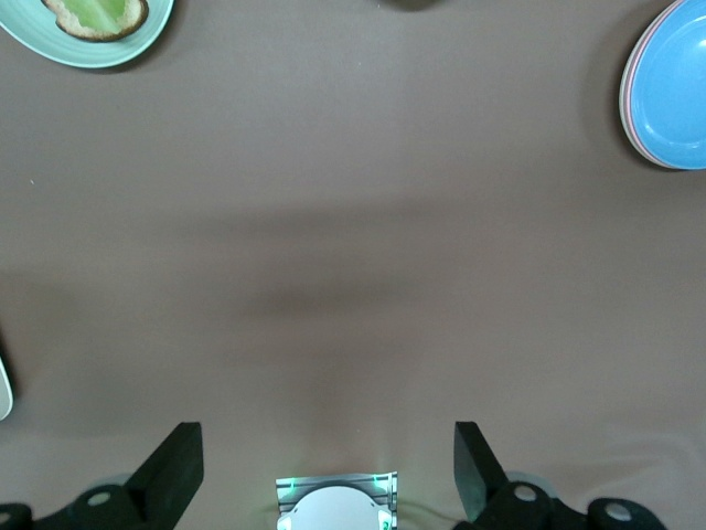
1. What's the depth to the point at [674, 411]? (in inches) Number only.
27
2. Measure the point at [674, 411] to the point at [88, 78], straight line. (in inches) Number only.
37
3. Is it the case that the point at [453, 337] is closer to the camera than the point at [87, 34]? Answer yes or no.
no
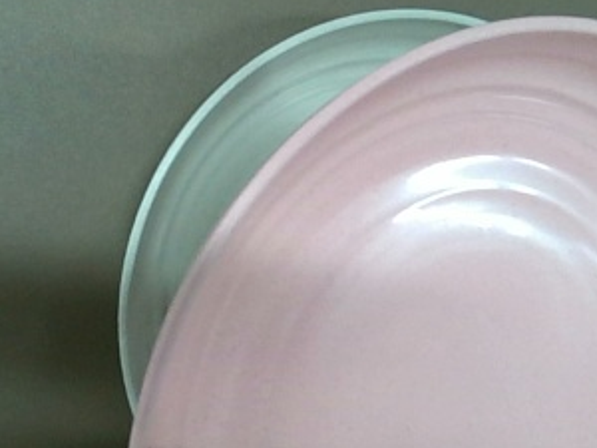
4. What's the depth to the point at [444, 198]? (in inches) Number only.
7
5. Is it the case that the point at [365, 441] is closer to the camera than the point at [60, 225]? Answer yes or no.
yes
